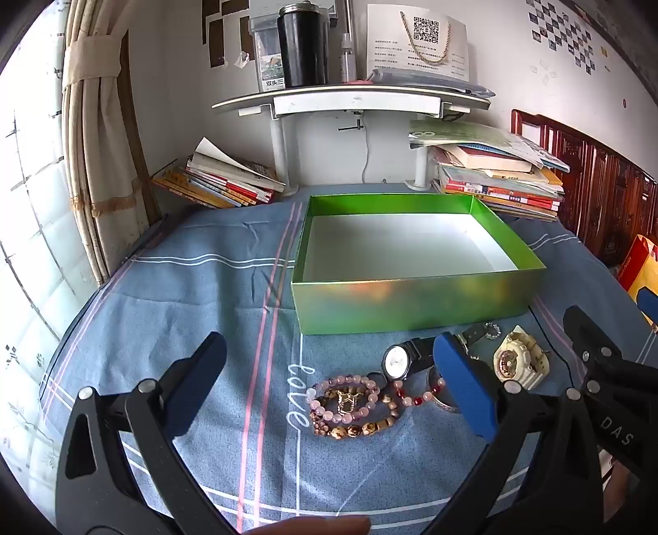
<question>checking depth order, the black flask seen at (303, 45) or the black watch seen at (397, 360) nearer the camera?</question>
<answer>The black watch</answer>
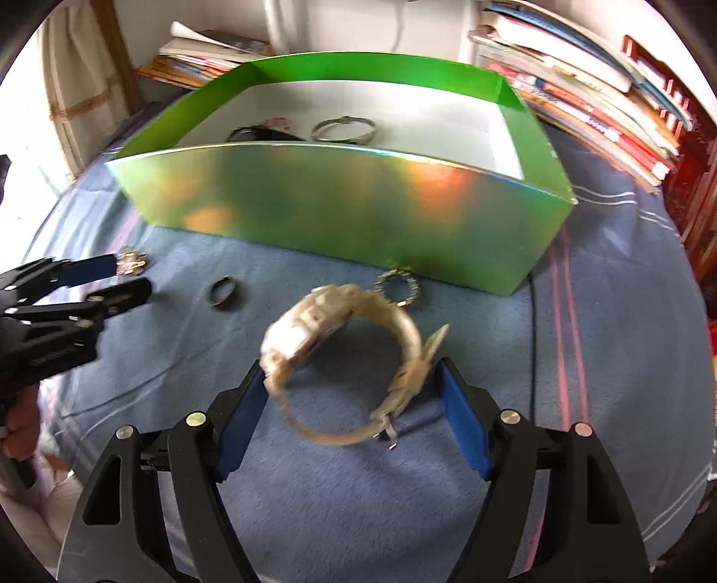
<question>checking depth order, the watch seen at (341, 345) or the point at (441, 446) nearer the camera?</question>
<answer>The point at (441, 446)</answer>
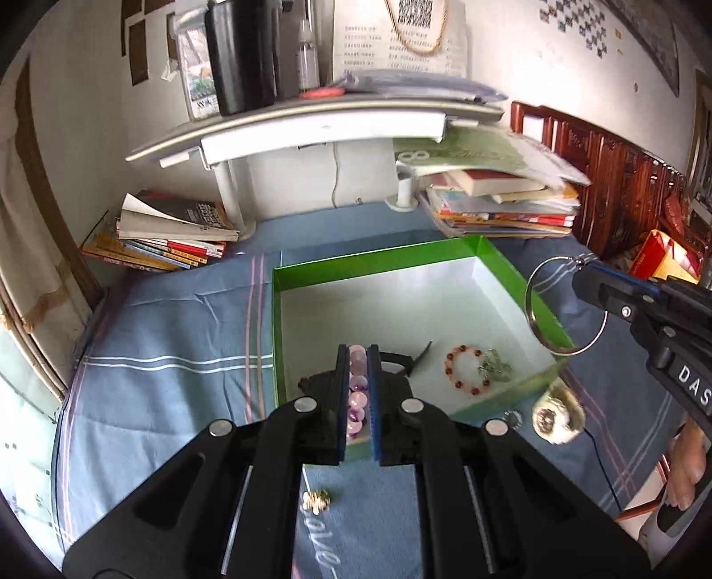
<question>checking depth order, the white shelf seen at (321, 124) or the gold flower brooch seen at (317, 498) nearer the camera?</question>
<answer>The gold flower brooch</answer>
